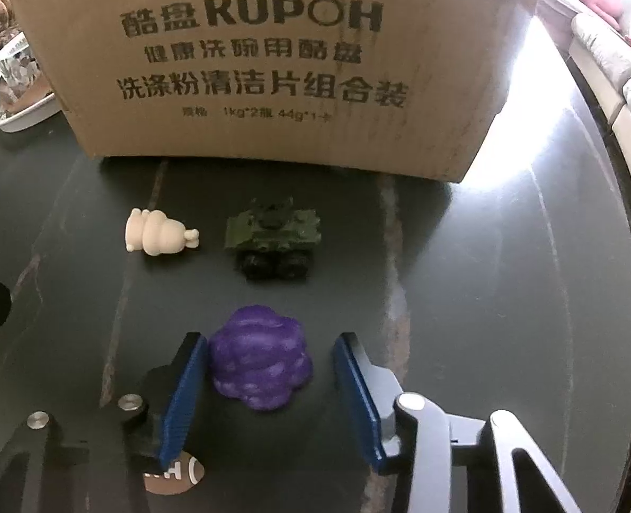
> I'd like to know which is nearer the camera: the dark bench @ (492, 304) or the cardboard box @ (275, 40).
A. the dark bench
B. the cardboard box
B.
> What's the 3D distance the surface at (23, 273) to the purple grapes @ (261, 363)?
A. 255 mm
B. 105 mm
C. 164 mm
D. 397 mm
C.
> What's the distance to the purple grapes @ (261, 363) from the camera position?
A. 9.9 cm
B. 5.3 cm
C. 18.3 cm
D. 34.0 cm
A.
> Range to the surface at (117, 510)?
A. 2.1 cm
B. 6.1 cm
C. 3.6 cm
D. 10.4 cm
C.
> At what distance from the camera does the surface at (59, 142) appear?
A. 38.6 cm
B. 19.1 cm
B.
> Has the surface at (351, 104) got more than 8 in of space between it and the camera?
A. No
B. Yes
A.
